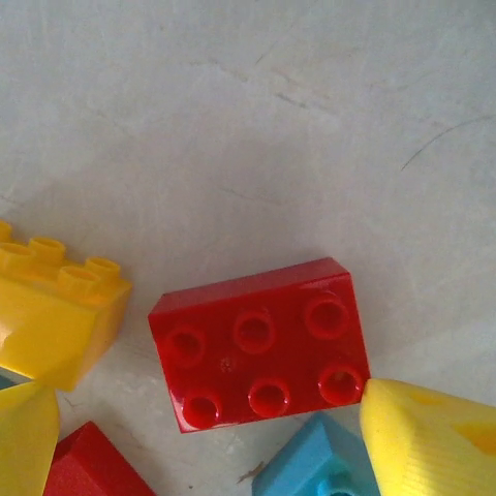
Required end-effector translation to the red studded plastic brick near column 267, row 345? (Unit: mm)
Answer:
13 millimetres right, 12 millimetres up and 5 millimetres forward
